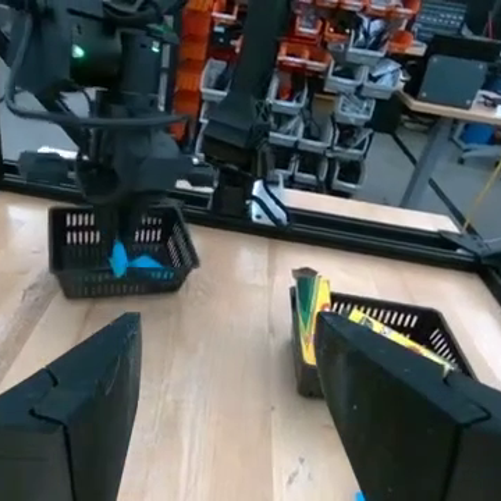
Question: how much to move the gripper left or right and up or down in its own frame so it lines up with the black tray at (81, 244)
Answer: 13.3cm left, 12.2cm down

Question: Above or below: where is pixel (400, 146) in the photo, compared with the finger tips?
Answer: Above

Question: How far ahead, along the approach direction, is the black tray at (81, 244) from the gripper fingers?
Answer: Approx. 40.7cm

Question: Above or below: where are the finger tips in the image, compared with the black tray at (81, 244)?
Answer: Below

